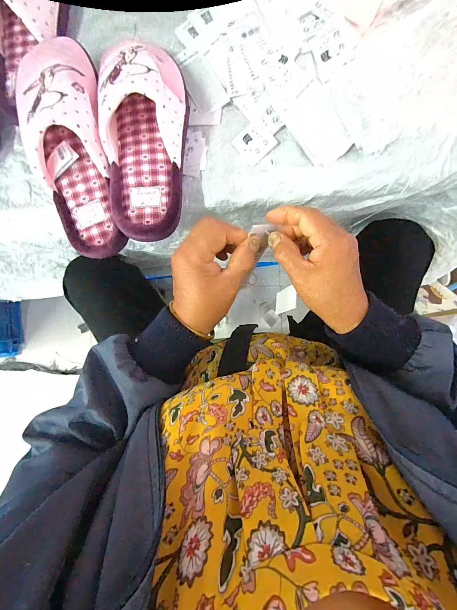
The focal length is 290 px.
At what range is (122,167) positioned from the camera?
32.4cm

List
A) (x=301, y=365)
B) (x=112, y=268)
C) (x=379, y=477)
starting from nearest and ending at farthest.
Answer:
(x=379, y=477) → (x=301, y=365) → (x=112, y=268)

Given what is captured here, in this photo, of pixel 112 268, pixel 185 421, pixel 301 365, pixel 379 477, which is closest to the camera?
pixel 379 477

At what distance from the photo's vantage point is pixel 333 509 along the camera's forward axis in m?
0.148

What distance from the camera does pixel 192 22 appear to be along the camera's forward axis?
0.361 meters

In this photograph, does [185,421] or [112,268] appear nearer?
[185,421]

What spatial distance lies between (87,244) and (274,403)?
27.7 cm

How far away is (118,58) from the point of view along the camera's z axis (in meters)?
0.310

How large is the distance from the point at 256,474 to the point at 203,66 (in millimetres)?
440

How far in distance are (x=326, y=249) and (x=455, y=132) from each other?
0.721 feet

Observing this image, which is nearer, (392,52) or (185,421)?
(185,421)

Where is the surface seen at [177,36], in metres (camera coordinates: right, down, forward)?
(-0.065, -0.342, 0.365)

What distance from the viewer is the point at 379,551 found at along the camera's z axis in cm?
13.3

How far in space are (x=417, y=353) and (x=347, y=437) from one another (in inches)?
4.64

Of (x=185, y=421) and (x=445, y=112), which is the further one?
(x=445, y=112)

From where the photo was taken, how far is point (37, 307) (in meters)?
0.905

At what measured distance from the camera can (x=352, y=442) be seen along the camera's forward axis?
0.197m

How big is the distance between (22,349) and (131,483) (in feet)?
3.107

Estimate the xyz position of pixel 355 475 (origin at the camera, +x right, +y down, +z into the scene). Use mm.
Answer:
(77, 103, 173)

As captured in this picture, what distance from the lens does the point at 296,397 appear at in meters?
0.239

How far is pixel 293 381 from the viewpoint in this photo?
0.255 m

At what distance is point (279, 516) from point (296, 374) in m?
0.128

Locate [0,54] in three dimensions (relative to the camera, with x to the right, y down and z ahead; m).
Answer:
(-0.281, -0.309, 0.352)
